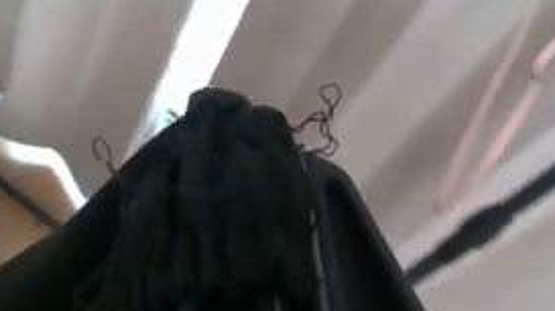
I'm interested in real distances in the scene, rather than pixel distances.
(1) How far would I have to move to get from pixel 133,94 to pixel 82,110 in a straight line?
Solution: Approx. 0.20 meters.
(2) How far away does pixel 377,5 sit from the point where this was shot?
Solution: Approx. 0.83 meters.
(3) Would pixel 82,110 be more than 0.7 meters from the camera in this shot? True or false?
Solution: True.
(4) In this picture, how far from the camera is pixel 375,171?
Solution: Approx. 1.03 meters.
